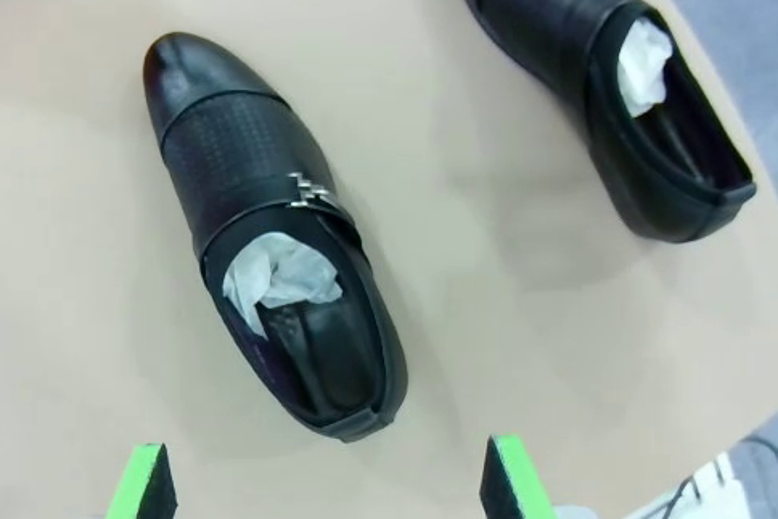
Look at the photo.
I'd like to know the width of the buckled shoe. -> 7.5 centimeters
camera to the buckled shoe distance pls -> 30.3 centimeters
